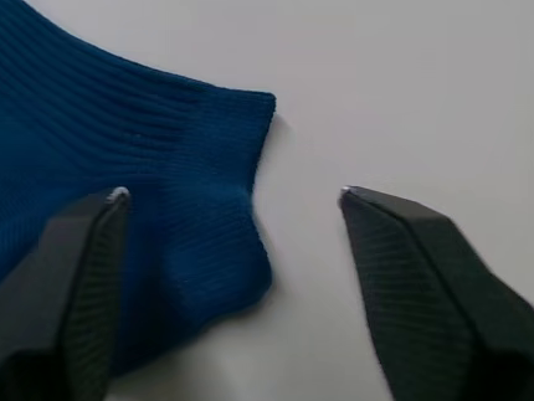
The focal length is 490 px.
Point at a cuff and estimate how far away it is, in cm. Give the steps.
Pixel: (222, 154)
Edge pixels: (163, 209), (252, 211)
Apparent span = sqrt((252 - 163)^2 + (211 - 209)^2) = 89 px
Physical span: about 2.3 cm
Depth = focal length * physical span / apparent span = 490 * 2.3 / 89 = 12.7 cm
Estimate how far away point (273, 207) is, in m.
0.12
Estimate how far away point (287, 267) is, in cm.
10.5
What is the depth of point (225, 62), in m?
0.15
